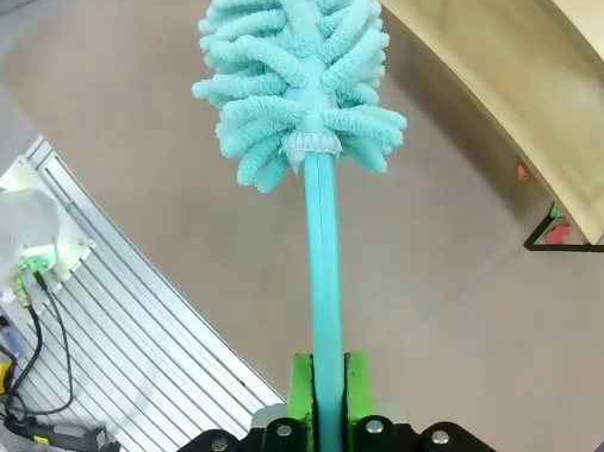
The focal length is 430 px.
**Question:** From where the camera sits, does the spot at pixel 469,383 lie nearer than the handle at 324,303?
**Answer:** no

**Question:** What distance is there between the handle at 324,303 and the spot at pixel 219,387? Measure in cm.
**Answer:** 64.1

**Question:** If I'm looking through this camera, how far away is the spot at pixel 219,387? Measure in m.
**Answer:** 0.693

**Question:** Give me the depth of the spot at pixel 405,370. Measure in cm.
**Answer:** 55.7

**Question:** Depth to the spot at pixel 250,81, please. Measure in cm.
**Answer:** 12.5

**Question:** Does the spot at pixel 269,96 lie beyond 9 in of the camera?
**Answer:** no

